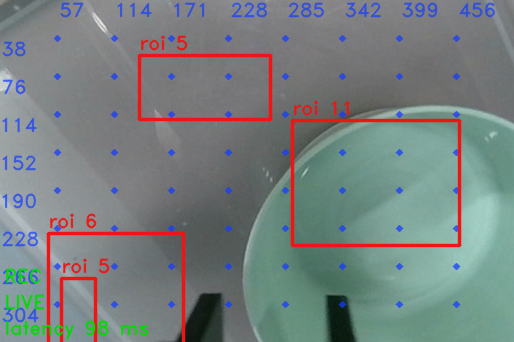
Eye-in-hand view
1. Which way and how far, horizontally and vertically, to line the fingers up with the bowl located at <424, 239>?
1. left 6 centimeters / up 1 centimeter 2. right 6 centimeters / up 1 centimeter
2.
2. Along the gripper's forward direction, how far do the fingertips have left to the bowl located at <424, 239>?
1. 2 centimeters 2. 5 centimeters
2.
